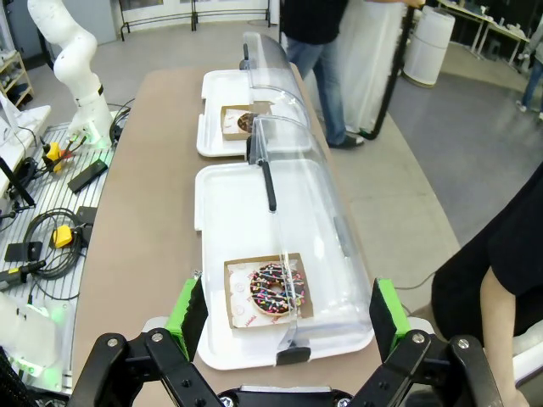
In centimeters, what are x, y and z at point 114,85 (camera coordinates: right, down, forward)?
(-148.1, -117.6, 248.5)

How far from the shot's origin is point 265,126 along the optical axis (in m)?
0.592

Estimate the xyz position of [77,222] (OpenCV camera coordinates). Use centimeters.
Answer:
(-56.8, 3.5, 77.9)

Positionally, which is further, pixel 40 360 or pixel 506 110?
pixel 506 110

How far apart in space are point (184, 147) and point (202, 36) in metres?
3.098

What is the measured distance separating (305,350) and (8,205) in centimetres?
109.4

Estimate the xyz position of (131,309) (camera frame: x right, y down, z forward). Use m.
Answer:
(-0.270, 0.189, 0.528)

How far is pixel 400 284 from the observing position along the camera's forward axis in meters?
1.546

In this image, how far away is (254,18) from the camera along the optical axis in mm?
3559

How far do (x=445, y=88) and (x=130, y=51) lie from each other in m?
3.638

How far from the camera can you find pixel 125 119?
107.0 centimetres

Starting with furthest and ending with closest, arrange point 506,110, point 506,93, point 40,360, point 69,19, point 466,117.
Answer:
point 506,93, point 506,110, point 466,117, point 69,19, point 40,360

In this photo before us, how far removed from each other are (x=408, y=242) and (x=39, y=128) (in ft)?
6.540

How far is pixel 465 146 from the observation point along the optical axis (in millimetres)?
2330

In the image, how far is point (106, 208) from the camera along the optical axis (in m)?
0.666

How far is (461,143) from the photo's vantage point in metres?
2.346

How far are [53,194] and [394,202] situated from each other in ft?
5.996

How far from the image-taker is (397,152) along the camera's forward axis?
7.118 feet

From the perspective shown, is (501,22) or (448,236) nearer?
(448,236)

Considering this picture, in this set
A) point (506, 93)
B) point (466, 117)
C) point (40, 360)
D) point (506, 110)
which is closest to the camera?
point (40, 360)

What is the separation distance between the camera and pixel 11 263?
68.8cm

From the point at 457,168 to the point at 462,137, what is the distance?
49.8 cm
